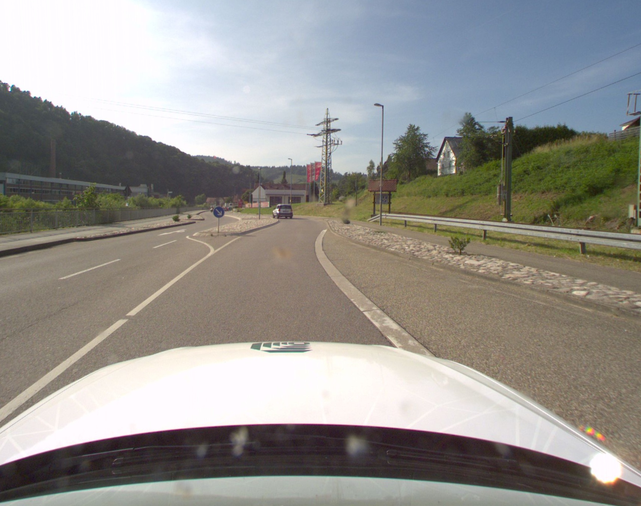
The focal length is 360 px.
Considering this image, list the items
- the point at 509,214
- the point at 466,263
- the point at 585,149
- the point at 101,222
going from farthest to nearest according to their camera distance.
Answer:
the point at 585,149, the point at 509,214, the point at 101,222, the point at 466,263

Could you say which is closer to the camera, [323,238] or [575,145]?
[323,238]

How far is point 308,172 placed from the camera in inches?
2519

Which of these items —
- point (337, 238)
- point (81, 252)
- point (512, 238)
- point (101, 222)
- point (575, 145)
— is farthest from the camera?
point (575, 145)

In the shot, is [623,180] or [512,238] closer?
[512,238]

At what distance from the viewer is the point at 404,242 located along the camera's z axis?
1316 cm

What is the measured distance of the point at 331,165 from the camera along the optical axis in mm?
49468

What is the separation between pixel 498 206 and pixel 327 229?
22.1 meters

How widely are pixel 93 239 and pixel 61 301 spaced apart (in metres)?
12.3

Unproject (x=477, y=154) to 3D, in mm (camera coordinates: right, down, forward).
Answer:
(24832, -15913, 60436)

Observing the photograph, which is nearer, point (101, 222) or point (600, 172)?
point (101, 222)

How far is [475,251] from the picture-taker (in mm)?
11283

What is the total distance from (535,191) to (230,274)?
3395cm

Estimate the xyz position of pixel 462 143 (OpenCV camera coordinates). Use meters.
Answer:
(23.51, -18.38, 62.78)

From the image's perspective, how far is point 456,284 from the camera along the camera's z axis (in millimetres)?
7207

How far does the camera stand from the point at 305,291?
653 cm

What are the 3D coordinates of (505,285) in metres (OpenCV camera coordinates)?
(3.26, 0.54, 7.15)

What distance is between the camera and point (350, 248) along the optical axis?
41.0 ft

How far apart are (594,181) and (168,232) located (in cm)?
2830

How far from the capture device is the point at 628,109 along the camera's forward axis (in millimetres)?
17872

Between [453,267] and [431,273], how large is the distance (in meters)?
0.69

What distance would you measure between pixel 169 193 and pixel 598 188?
45.8 m

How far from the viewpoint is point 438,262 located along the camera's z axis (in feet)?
29.9
